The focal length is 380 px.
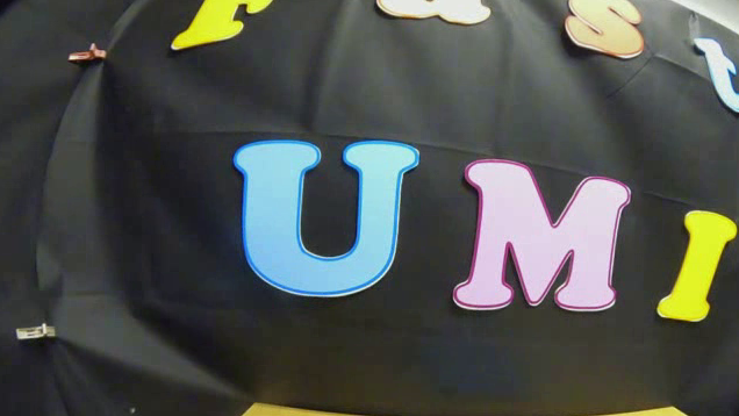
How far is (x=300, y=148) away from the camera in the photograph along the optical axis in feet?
2.23

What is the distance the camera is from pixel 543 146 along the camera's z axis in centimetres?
64.6

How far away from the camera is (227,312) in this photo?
0.68 metres

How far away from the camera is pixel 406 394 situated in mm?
658

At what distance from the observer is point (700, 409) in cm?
54.8

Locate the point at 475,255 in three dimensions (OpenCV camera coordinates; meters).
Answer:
(0.191, 0.094, 0.646)

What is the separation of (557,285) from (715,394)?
0.67m

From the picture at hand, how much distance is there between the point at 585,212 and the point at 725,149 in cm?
49.1

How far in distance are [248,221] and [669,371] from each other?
3.358ft

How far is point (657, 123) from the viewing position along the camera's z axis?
2.054 ft

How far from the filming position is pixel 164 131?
2.325ft

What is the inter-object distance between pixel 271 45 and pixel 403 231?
525mm

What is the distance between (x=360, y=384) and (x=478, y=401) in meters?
0.25

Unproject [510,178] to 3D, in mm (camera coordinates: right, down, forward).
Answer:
(253, -70, 647)

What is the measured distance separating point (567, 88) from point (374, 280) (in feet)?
1.90

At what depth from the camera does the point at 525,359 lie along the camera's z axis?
635 mm

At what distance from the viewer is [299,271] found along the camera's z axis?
66.2cm

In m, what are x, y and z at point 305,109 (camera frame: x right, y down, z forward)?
(-0.126, -0.215, 0.685)
